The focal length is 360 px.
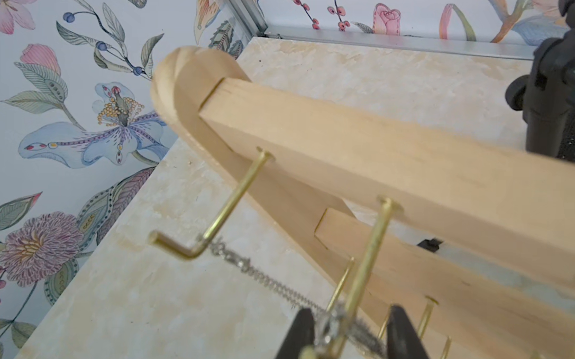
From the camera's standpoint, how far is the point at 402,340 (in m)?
0.08

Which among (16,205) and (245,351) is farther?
(16,205)

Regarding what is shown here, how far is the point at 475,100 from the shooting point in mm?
367

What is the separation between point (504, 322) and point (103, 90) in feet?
1.82

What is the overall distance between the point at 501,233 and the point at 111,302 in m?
0.49

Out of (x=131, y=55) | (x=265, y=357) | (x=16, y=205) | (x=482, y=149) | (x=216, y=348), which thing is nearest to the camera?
(x=482, y=149)

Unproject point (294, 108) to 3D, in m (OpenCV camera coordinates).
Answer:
(0.002, -0.018, 0.091)

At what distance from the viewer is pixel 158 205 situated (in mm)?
526

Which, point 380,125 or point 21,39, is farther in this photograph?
point 21,39

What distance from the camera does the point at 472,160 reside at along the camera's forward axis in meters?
0.06

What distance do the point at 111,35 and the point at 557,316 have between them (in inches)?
22.67

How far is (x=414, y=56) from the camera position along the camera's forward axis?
17.25 inches

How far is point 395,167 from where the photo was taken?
2.78 inches

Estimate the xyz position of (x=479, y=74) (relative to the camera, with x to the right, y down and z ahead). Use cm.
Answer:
(22.8, -11.6, 37.8)

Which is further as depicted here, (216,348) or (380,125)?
(216,348)

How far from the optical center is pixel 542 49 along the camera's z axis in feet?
0.47

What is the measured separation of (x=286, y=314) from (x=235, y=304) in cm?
6.0

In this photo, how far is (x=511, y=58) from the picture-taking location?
1.251ft

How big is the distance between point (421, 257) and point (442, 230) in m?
0.08

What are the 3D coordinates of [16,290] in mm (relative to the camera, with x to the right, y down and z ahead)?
(-335, 124, 541)

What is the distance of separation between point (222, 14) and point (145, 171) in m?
0.28

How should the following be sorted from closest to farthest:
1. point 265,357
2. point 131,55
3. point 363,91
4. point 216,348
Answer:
point 265,357 < point 216,348 < point 363,91 < point 131,55

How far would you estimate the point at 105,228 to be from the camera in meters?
0.60
